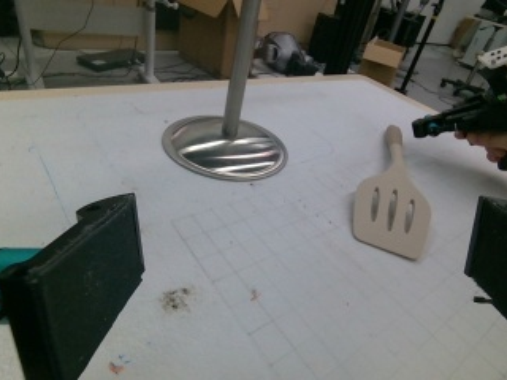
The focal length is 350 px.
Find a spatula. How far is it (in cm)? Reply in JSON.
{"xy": [392, 208], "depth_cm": 36.9}
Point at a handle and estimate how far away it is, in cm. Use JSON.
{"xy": [393, 133], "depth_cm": 52.8}
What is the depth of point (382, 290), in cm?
28.2
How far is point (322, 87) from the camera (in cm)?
67.5
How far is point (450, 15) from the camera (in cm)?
369.6
